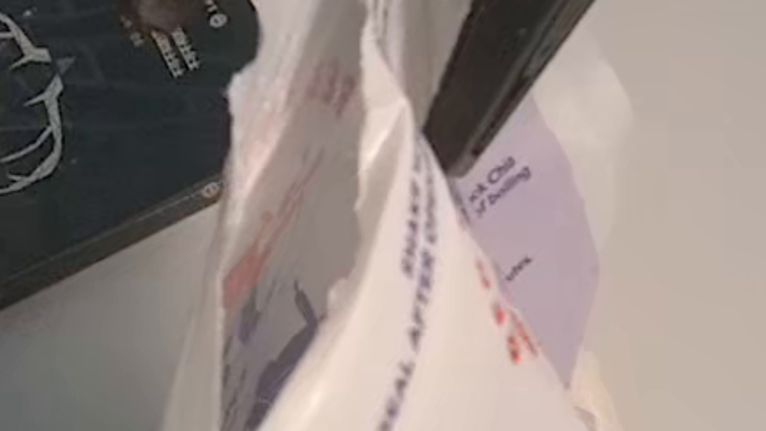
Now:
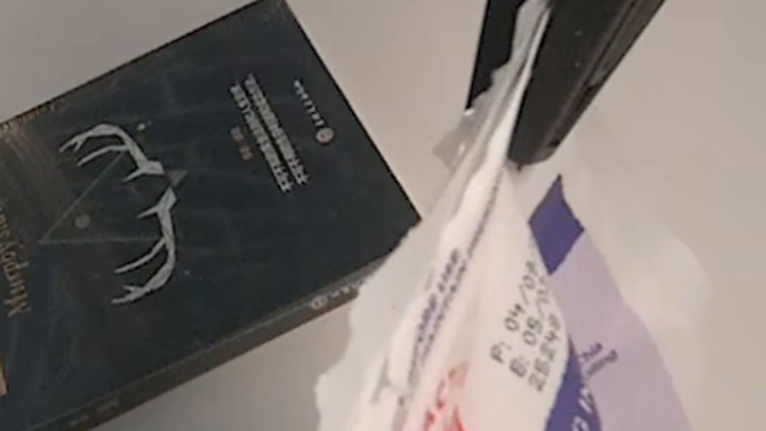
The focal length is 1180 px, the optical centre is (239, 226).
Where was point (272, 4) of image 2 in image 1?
out of view
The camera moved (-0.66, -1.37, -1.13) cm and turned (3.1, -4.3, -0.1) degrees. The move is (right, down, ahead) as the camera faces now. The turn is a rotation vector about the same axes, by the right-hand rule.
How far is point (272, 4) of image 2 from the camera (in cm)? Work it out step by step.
In image 1: out of view, so can't triangulate
Depth ≈ 47.9 cm
